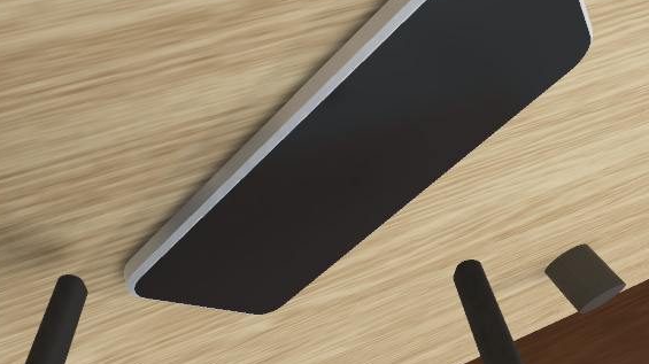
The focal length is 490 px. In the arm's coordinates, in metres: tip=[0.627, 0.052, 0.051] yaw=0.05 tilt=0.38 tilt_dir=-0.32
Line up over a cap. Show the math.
Cap: at (584, 278)
Spot straight below the gripper: (244, 218)
Gap right in the image: about 0.209 m
Gap up in the image: about -0.164 m
Image right, in the arm's axes = (cos(yaw), sin(yaw)) = (cos(0.05), sin(0.05)) = (0.999, 0.050)
Image up, in the arm's axes = (-sin(yaw), cos(yaw)) = (-0.050, 0.999)
Move = gap right * image right + gap up * image up = 0.209 * (0.999, 0.050) + (-0.164) * (-0.050, 0.999) = (0.217, -0.153) m
Target = tip + move = (0.627, 0.052) + (0.217, -0.153) = (0.844, -0.101) m
Length of the move = sqrt(0.217^2 + (-0.153)^2) = 0.266 m
Lined up before moving (within 0.02 m)? 0.266 >= 0.02, so no
